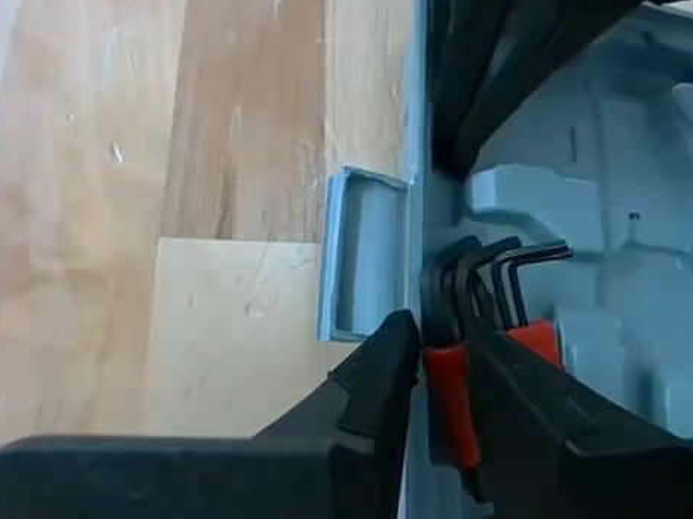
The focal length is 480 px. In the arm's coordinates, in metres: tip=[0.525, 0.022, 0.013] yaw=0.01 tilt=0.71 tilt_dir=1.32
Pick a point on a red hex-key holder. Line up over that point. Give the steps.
Red hex-key holder: at (454, 400)
Where the gripper would land: (435, 339)
Error right in the image ≈ 0.003 m
Error up in the image ≈ -0.013 m
Image right, in the arm's axes = (cos(yaw), sin(yaw)) = (cos(0.01), sin(0.01)) = (1.000, 0.010)
Image up, in the arm's axes = (-sin(yaw), cos(yaw)) = (-0.010, 1.000)
Move = error right · image right + error up · image up = 0.003 · (1.000, 0.010) + (-0.013) · (-0.010, 1.000) = (0.003, -0.013) m
Goal = tip + move = (0.525, 0.022) + (0.003, -0.013) = (0.528, 0.009) m
Distance to move = √(0.003² + (-0.013)²) = 0.013 m
Already lined up (within 0.02 m)? 0.013 < 0.02, so yes
